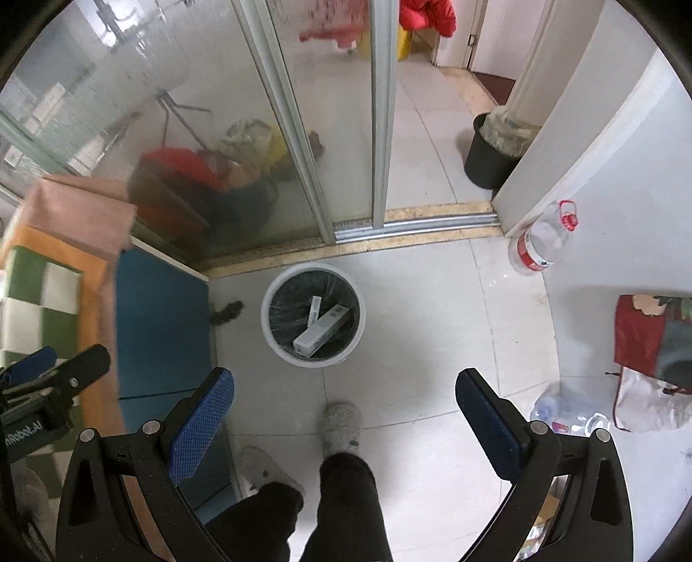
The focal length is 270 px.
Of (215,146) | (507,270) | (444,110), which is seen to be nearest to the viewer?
(215,146)

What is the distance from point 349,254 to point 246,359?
1.652ft

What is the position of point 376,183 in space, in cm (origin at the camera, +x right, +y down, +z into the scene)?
(9.0, -29.2, 65.7)

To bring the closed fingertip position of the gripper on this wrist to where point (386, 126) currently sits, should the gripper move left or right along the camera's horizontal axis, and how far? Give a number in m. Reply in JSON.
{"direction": "right", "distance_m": 0.087}

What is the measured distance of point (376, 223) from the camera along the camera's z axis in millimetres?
879

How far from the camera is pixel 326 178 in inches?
24.81

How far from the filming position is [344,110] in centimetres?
41.6

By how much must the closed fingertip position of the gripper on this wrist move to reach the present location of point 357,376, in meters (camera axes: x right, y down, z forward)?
(0.043, 0.224, 0.682)

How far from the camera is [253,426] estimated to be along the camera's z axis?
30.94 inches

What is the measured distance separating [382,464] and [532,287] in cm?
83.2

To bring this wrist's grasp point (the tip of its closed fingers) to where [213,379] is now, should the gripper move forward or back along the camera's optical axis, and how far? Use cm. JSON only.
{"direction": "back", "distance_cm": 3.9}

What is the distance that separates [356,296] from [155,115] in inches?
21.98

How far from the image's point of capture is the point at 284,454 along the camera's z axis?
2.493ft

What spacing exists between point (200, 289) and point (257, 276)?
215mm

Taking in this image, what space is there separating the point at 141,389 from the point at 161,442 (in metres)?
0.550

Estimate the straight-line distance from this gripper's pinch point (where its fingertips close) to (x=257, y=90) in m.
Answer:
0.420

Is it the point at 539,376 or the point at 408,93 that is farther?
the point at 408,93

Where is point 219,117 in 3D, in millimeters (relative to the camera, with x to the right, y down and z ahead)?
(-211, -302, 346)

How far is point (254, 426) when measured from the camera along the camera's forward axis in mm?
785

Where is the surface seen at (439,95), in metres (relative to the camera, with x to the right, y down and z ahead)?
(0.526, -1.083, 1.087)

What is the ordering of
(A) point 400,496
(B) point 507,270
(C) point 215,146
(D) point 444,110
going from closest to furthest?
1. (C) point 215,146
2. (A) point 400,496
3. (B) point 507,270
4. (D) point 444,110

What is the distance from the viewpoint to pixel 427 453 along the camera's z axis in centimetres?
73.2

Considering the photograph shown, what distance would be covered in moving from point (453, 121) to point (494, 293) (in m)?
0.874

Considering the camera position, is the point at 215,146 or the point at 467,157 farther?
the point at 467,157

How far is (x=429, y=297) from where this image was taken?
84.9 centimetres

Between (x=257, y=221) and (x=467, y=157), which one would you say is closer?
(x=257, y=221)

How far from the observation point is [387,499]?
69.8 centimetres
